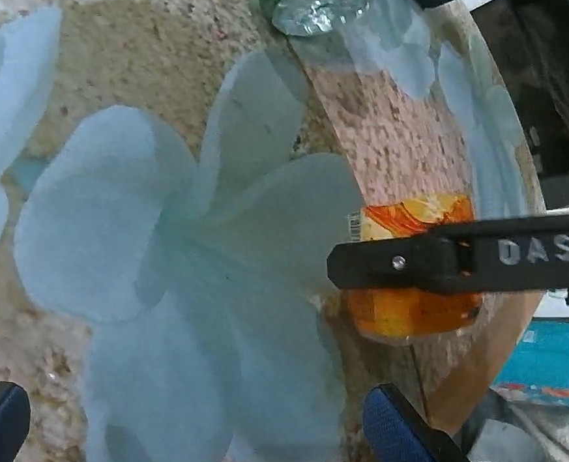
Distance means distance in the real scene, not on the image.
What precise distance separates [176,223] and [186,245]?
0.034 feet

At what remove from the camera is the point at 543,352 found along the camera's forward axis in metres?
0.59

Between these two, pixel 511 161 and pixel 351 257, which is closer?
pixel 351 257

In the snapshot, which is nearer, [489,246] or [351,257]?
[489,246]

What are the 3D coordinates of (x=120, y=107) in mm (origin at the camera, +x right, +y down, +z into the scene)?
(-68, -55, 157)

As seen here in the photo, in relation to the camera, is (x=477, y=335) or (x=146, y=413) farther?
(x=477, y=335)

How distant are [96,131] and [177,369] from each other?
4.19 inches

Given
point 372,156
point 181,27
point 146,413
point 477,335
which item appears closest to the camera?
point 146,413

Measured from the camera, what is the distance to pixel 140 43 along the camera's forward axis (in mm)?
166

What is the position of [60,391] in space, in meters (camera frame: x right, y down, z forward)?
(-0.085, 0.062, 0.128)

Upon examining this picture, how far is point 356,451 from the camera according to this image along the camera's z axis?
0.682ft

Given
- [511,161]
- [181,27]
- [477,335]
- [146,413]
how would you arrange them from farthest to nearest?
[511,161] > [477,335] > [181,27] > [146,413]

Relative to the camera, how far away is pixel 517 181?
0.38 meters

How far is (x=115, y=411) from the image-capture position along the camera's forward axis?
0.455 feet

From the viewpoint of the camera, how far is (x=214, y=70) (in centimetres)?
18.6

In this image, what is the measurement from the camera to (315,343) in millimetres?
198

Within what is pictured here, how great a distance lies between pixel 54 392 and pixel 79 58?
0.14m

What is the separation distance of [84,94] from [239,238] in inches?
3.72

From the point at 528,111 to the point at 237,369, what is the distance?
156.9 centimetres

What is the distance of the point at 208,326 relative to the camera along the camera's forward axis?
16.7cm

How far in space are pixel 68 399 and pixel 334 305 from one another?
0.450ft

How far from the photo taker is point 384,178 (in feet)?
0.80

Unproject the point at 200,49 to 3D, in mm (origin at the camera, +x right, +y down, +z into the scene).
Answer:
(-38, -92, 183)
